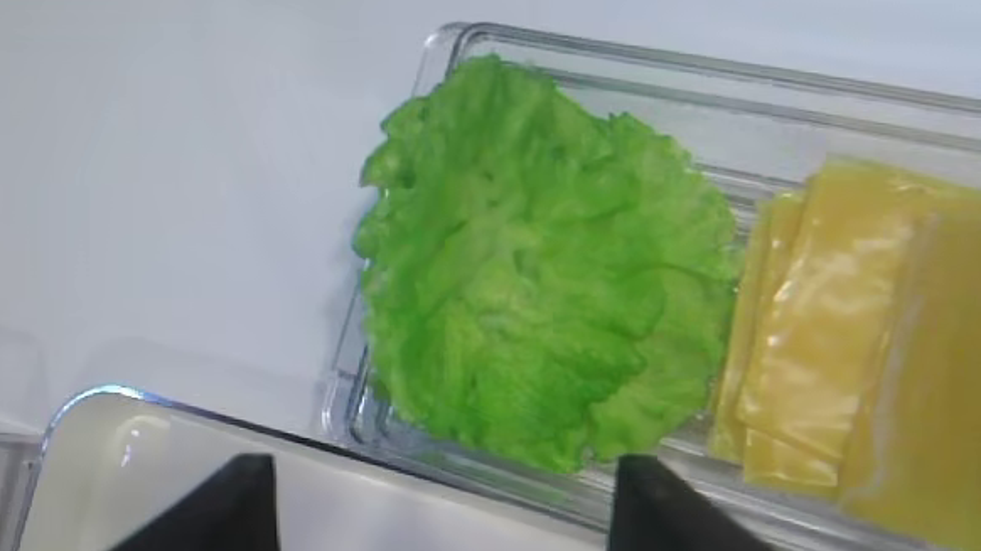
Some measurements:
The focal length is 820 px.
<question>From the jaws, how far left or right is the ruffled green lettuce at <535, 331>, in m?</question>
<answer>0.029 metres to the right</answer>
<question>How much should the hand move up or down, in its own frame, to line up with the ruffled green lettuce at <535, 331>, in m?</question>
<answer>0.020 metres down</answer>
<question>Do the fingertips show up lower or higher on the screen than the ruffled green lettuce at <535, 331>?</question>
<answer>lower</answer>
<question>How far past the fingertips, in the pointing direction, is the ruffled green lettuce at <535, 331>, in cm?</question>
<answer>approx. 13.2 centimetres</answer>
